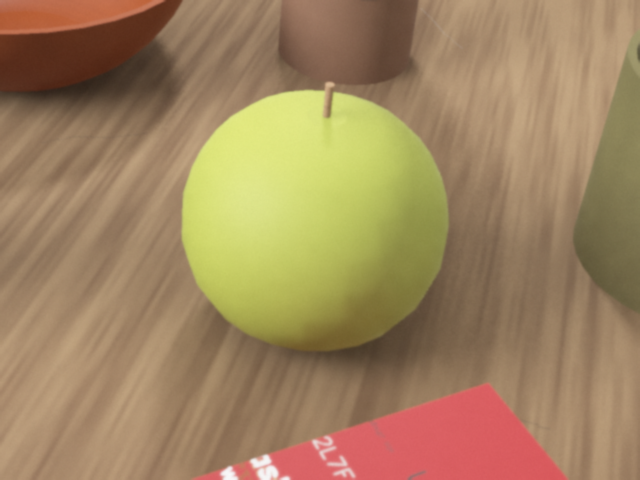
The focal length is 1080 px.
- In this picture, how far from the camera is point x=405, y=295?
- 307mm.
- Roughly how far is point x=323, y=255 from point x=405, y=295 in the actual scene?
- 31mm.
- What's the range from the camera to point x=208, y=277?
- 308mm.
- Quick one: depth of point x=174, y=463?
- 298mm.
- Can you tell how far point x=323, y=255 is from the camera?
- 290mm.
